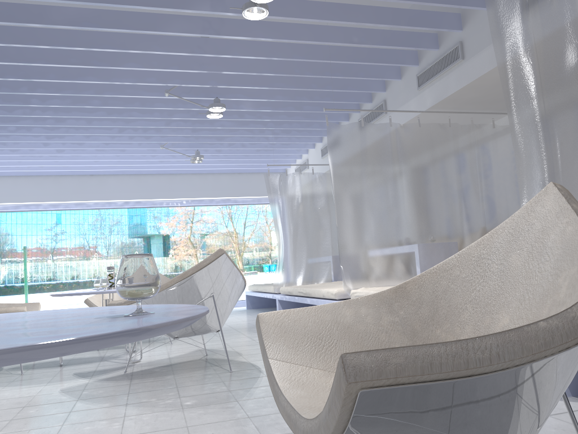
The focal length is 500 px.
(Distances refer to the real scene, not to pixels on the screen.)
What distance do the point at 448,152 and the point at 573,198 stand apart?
3.64 m

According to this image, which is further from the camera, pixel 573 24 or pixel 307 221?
pixel 307 221

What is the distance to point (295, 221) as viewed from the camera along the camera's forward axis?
6511 mm

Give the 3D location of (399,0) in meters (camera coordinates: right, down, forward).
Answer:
(0.80, -1.55, 3.59)

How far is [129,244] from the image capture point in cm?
1029

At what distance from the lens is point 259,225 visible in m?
11.1

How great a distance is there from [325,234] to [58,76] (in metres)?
3.61

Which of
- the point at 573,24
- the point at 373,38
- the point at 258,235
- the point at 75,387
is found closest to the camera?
the point at 573,24

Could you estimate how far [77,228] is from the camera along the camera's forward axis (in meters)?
10.1

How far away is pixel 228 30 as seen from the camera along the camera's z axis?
3.95 m

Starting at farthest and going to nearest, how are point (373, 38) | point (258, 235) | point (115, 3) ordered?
1. point (258, 235)
2. point (373, 38)
3. point (115, 3)

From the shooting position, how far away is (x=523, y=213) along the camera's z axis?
128 centimetres

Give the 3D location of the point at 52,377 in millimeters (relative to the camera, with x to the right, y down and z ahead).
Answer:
(-1555, 1053, 3295)

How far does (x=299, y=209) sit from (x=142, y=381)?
12.7ft

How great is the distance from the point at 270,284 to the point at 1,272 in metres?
5.53

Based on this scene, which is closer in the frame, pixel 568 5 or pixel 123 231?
pixel 568 5

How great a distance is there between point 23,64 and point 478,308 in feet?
14.0

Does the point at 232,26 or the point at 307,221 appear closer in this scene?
the point at 232,26

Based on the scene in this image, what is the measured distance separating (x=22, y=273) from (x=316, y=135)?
21.4ft

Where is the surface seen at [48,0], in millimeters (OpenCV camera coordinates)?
(-1583, -1419, 3291)

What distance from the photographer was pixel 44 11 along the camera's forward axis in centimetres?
360

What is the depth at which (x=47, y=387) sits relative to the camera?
2953 millimetres

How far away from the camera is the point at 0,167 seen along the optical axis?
25.8 ft
